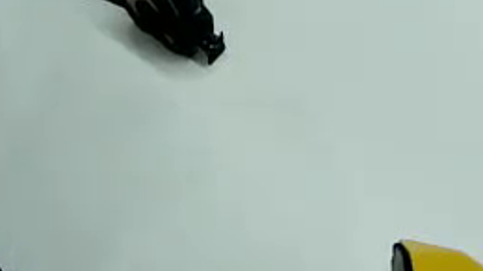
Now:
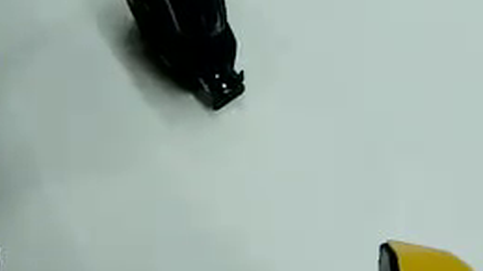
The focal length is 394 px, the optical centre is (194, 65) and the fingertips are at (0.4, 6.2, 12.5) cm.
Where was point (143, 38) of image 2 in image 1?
[144, 32]
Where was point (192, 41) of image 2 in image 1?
[184, 20]
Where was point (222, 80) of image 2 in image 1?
[209, 43]
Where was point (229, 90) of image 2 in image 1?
[215, 48]
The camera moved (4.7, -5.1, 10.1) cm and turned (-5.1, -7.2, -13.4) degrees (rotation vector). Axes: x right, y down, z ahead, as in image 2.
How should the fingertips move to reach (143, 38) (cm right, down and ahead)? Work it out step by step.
Match in image 1: (144, 32)
Lens distortion: small
Without the rotation = (144, 32) rotated by (5.1, 7.2, 13.4) degrees = (206, -8)
Disparity in x = 206 - 143 = 63 px
Pixels from centre = 206 - 194 = 12 px
Depth = (focal length * move right - pixels from centre * move ahead) / disparity = (394 * 4.7 - 12 * 10.1) / 63 = (1851.8 - 121.2) / 63 = 1730.6 / 63 = 27.5 cm
Right of the camera = (x - centre x) * depth / focal length = (143 - 194) * 27.5 / 394 = -3.6 cm
Down from the camera = (y - centre y) * depth / focal length = (38 - 65) * 27.5 / 394 = -1.9 cm
Offset = (right, down, depth) - fingertips = (-3.6, -1.9, 27.5) - (0.4, 6.2, 12.5) = (-4.0, -8.1, 15.0) cm
Between the fingers? no
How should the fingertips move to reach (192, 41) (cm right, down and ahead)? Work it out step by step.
Match in image 1: (184, 20)
Lens distortion: small
Without the rotation = (184, 20) rotated by (5.1, 7.2, 13.4) degrees = (249, -11)
Disparity in x = 249 - 192 = 57 px
Pixels from centre = 249 - 194 = 55 px
Depth = (focal length * move right - pixels from centre * move ahead) / disparity = (394 * 4.7 - 55 * 10.1) / 57 = (1851.8 - 555.5) / 57 = 1296.3 / 57 = 22.7 cm
Right of the camera = (x - centre x) * depth / focal length = (192 - 194) * 22.7 / 394 = -0.1 cm
Down from the camera = (y - centre y) * depth / focal length = (41 - 65) * 22.7 / 394 = -1.4 cm
Offset = (right, down, depth) - fingertips = (-0.1, -1.4, 22.7) - (0.4, 6.2, 12.5) = (-0.5, -7.6, 10.2) cm
Between the fingers? no
